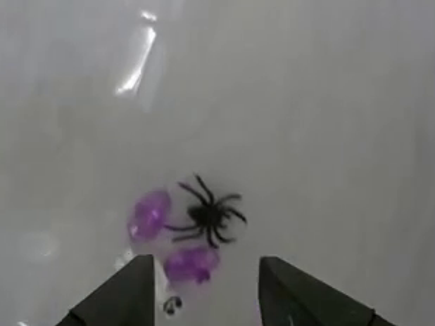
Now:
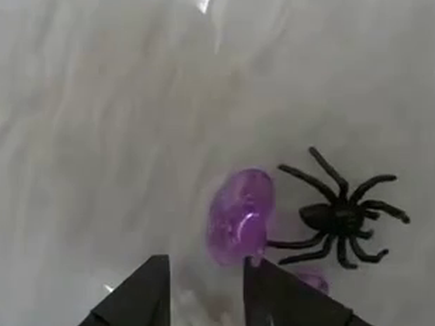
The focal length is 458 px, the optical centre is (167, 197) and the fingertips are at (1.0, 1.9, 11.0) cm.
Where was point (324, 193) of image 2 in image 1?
[201, 201]
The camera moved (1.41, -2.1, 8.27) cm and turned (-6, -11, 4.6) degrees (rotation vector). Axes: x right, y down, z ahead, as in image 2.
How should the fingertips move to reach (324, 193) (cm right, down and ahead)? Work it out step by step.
In image 1: (201, 201)
Lens distortion: small
Corrected for the turn = (201, 201) rotated by (6, 11, -4.6) degrees = (290, 146)
Shift in y = 146 - 193 = -47 px
Pixels from centre = 146 - 197 = -51 px
Depth = (focal length × move down - pixels from centre × move ahead) / shift = (458 × (-2.1) - (-51) × 8.27) / (-47) = (-961.8 - (-421.77)) / (-47) = -540.03 / (-47) = 11.5 cm
Right of the camera = (x - centre x) × depth / focal length = (324 - 167) × 11.5 / 458 = 3.9 cm
Down from the camera = (y - centre y) × depth / focal length = (193 - 197) × 11.5 / 458 = -0.1 cm
From the fingertips = (right, down, depth) - fingertips = (3.9, -0.1, 11.5) - (1.0, 1.9, 11.0) = (2.9, -2.0, 0.5) cm
Is that point where the fingertips would close? maybe
